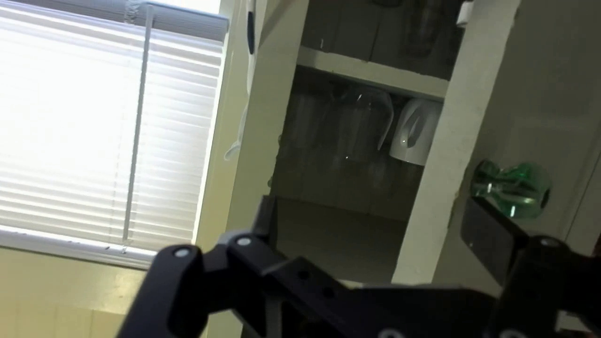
[request] Point to the white mug.
[reply] (416, 130)
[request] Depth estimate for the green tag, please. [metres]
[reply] I can't tell, because I don't see any green tag.
[request] How far is the point at (441, 91) from where the picture was taken in metres?
[reply] Approximately 0.403 meters.
